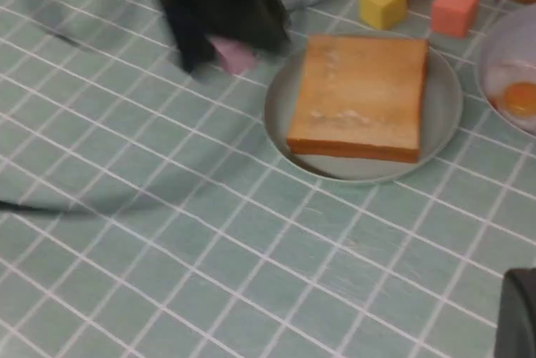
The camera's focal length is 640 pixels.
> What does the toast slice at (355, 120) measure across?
0.111 m
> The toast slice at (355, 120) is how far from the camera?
0.566 m
